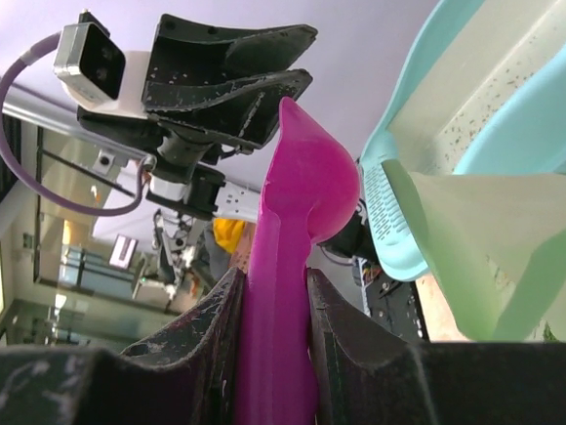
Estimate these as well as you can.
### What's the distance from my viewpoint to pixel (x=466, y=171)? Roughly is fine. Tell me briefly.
The range from the camera to pixel (x=466, y=171) is 16 in.

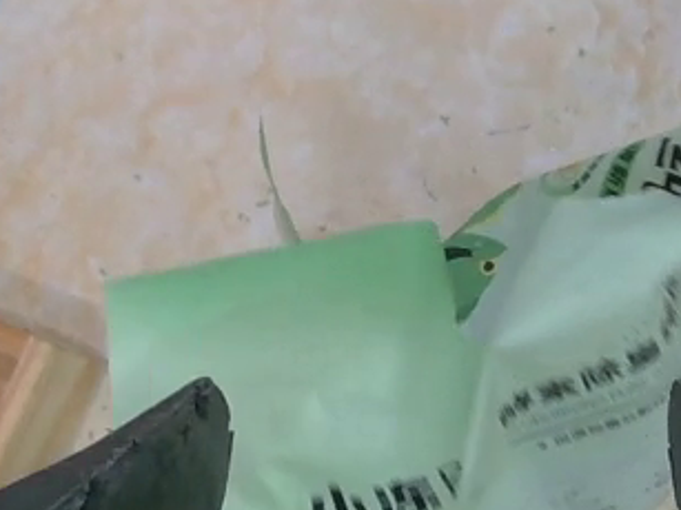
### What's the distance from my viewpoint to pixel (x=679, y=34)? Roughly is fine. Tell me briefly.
The range from the camera to pixel (x=679, y=34) is 19 in.

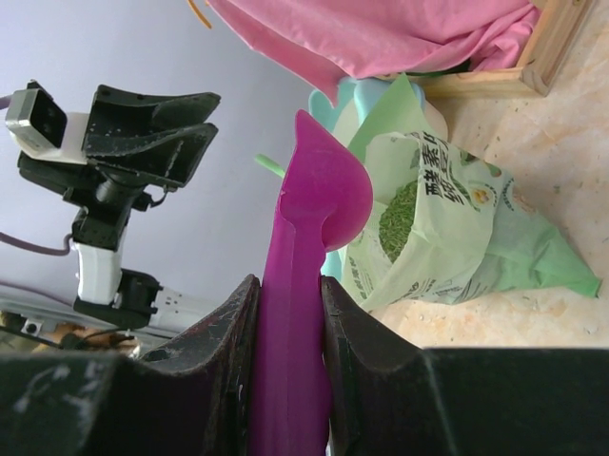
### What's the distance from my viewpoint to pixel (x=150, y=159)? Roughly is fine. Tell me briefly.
The range from the camera to pixel (x=150, y=159) is 14 in.

